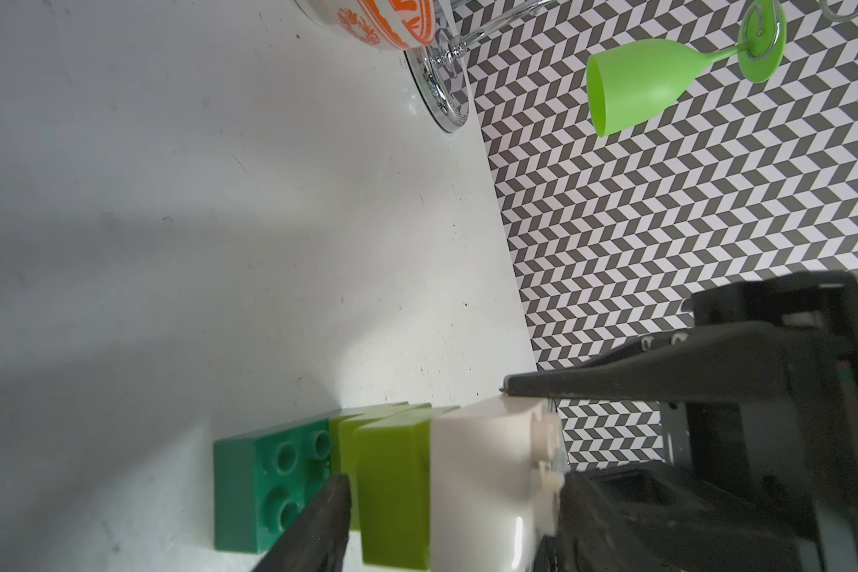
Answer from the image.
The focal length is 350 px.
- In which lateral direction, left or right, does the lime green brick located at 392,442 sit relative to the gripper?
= left
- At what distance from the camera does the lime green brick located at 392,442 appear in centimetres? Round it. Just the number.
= 10
